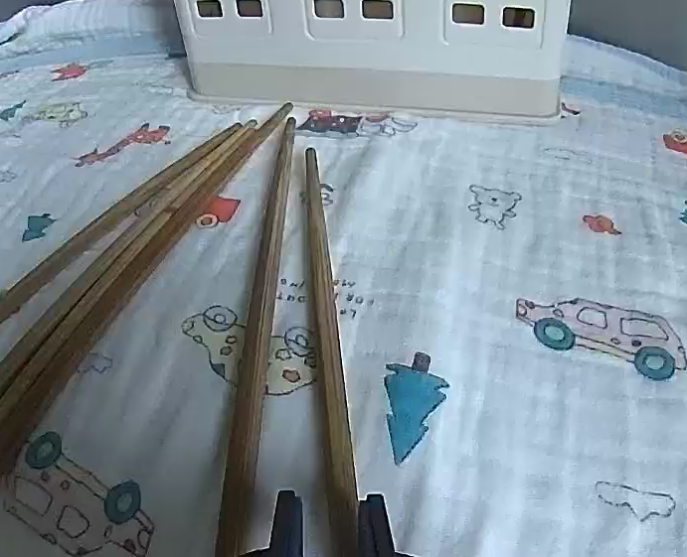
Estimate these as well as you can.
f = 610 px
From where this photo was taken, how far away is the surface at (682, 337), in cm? 17.2 cm
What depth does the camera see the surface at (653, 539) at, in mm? 124 mm
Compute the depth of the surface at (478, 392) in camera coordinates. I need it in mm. 160 mm
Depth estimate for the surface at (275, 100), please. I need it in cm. 29.7 cm
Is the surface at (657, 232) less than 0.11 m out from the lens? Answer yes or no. no
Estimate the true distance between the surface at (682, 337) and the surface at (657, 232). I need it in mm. 54 mm
